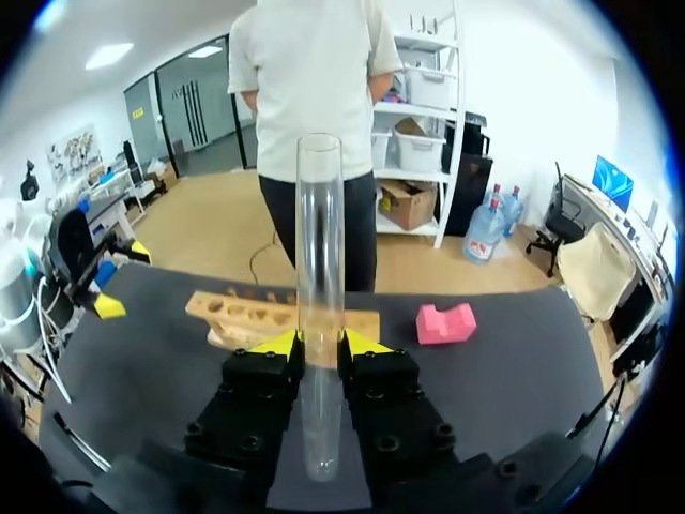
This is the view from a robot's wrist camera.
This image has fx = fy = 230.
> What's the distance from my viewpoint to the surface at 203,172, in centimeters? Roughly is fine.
Approx. 337 centimeters.
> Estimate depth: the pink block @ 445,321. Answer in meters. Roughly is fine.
Approx. 0.28 meters.
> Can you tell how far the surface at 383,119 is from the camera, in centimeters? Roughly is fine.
Approx. 140 centimeters.
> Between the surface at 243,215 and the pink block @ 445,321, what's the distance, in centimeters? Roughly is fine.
Approx. 215 centimeters.
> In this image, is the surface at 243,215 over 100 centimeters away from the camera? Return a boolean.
True
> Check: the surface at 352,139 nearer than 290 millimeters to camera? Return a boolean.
False
